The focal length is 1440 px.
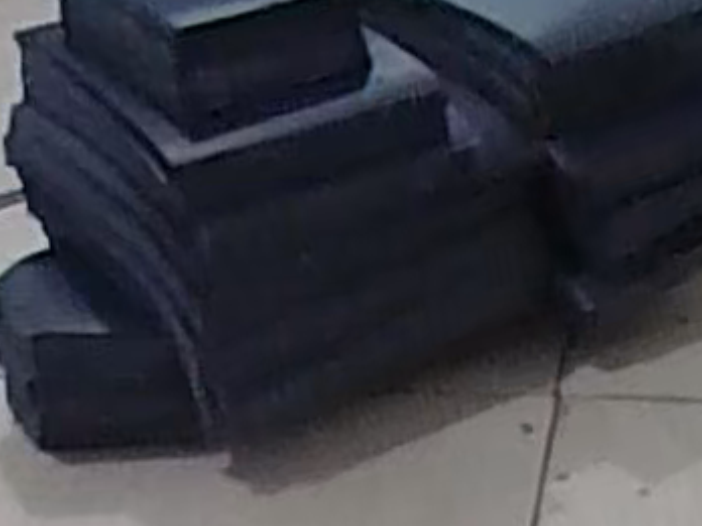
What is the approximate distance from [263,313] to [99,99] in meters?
0.162

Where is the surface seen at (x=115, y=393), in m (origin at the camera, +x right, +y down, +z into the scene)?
(-0.143, 0.080, 0.918)

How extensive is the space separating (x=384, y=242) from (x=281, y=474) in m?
0.162

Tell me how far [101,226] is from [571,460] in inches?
12.55

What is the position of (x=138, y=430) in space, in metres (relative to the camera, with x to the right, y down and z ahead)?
(-0.131, 0.103, 0.926)

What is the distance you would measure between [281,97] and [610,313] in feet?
0.922

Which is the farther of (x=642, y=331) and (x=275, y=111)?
(x=642, y=331)

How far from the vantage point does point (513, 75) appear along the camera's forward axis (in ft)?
2.950

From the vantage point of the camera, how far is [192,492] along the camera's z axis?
900 mm

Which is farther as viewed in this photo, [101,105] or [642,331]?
[642,331]

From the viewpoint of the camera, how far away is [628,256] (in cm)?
95.8

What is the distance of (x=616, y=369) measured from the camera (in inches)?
38.01

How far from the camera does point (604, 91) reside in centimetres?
92.5

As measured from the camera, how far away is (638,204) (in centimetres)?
95.2

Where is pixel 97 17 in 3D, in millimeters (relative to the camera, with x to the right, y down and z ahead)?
(-152, -149, 882)

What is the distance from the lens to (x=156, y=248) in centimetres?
85.6

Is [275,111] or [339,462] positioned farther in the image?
[339,462]

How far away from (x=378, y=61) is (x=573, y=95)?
145 millimetres

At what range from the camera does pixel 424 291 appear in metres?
0.911

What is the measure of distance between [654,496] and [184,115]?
350mm

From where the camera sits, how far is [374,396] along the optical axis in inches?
36.47
